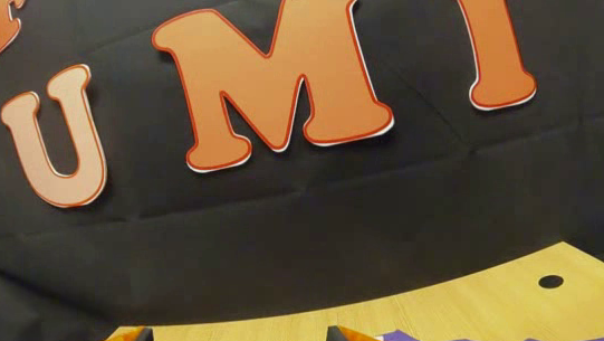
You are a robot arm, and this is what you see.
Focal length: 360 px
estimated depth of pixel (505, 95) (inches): 23.5
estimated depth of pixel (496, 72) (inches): 23.0
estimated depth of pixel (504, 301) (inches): 22.9
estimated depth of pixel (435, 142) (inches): 25.1
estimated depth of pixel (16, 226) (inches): 27.1
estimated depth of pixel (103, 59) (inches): 23.9
